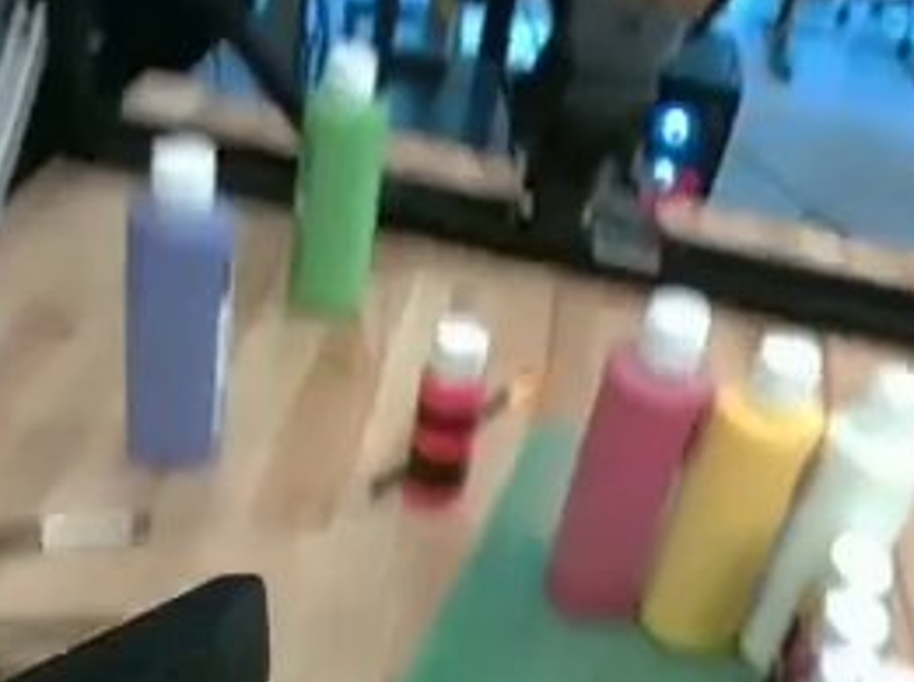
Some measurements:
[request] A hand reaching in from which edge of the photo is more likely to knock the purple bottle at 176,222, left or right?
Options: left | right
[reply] left
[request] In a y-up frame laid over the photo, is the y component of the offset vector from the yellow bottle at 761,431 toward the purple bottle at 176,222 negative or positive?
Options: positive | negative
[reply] positive
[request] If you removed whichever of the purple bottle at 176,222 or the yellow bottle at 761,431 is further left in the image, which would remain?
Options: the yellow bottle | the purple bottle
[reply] the yellow bottle
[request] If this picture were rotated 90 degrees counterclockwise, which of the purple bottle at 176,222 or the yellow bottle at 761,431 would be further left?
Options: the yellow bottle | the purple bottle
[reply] the purple bottle
